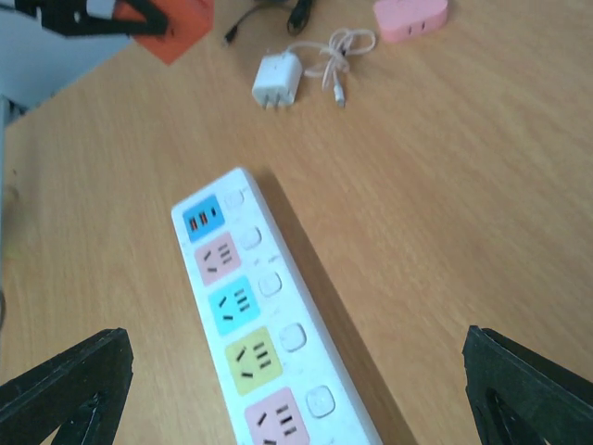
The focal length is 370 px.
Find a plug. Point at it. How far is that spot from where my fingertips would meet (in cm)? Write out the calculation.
Where the fingertips would meet: pixel (296, 349), depth ≈ 9.5 cm
Plug: pixel (281, 69), depth ≈ 36.0 cm
Ahead = object depth − fingertip depth = 36.0 − 9.5 = 26.5 cm
Right of the fingertips ≈ -1.3 cm
Down from the fingertips ≈ -18.2 cm
Total distance = √(ahead² + right² + down²) = √(26.5² + (-1.3)² + (-18.2)²) = 32.2 cm
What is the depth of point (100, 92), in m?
0.51
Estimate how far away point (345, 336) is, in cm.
25.6
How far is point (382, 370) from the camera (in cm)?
23.9
